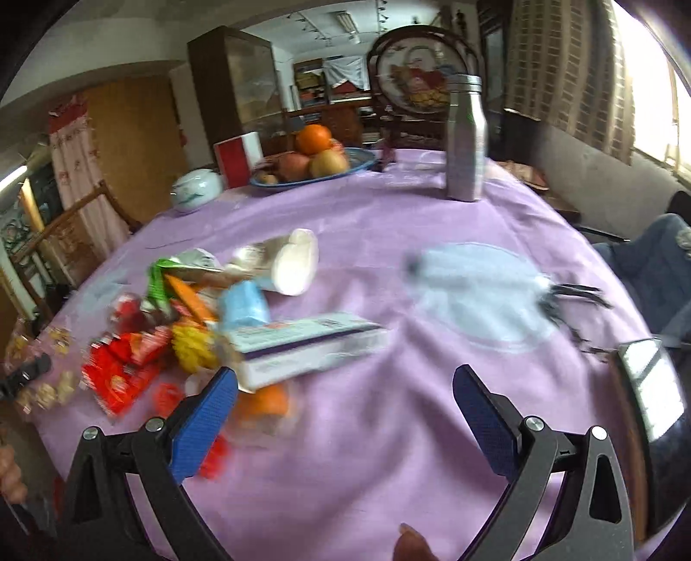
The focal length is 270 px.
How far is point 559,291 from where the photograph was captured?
7.56 inches

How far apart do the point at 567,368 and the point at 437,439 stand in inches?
4.52

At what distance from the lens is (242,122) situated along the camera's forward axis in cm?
191.1

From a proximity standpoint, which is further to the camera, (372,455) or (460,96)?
(460,96)

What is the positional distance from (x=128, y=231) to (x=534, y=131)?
110.75 inches

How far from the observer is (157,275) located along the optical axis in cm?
19.5

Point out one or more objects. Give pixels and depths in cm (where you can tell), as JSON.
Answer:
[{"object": "paper cup", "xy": [296, 266], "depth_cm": 23.6}, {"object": "phone", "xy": [650, 388]}, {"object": "white-and-purple box", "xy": [311, 350], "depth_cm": 15.2}, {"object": "blue packet", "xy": [243, 306], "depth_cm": 18.6}]

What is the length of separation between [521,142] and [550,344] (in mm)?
1693

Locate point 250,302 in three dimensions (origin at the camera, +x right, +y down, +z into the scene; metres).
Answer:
(-0.074, 0.007, 0.191)

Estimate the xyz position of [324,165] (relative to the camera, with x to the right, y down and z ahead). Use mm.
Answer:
(-47, -256, 487)

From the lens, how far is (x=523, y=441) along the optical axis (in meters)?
0.060

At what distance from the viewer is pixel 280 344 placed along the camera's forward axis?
0.147m

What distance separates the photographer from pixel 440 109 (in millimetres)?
418

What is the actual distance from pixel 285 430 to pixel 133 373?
0.486 feet

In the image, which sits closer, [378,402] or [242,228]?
[378,402]

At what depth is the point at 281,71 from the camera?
3.095 meters

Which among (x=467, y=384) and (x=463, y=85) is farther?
(x=463, y=85)

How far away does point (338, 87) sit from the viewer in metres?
3.750
